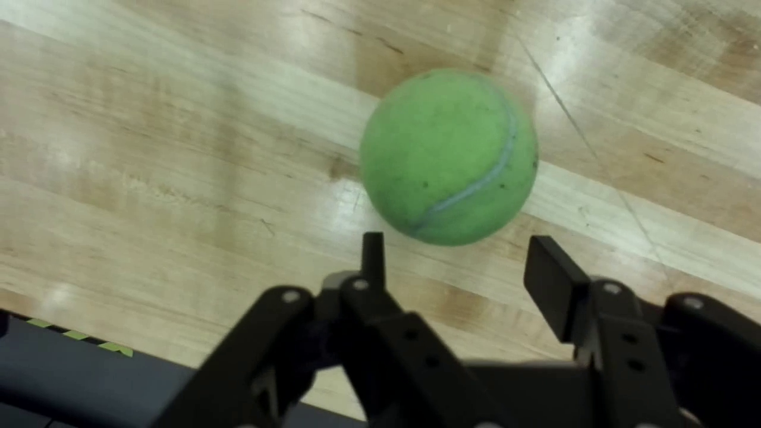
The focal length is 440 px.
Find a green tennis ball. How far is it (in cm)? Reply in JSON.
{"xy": [447, 149], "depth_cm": 13.7}
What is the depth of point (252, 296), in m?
0.24
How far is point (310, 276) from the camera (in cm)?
23.5
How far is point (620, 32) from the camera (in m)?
0.17
